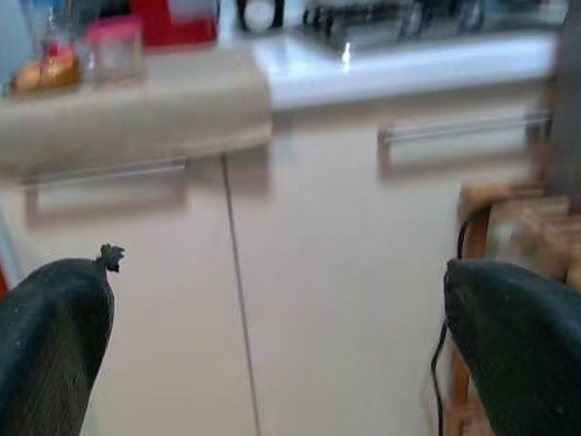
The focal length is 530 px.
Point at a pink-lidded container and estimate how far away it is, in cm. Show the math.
Pixel: (113, 37)
Edges: (90, 51), (141, 46)
Span in the image = sqrt((141 - 90)^2 + (51 - 46)^2) = 51 px
True span: about 5.9 cm
Depth = focal length * true span / span in the image = 530 * 5.9 / 51 = 61.3 cm
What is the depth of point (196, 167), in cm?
62.6
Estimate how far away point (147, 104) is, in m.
0.57
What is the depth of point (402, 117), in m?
0.60
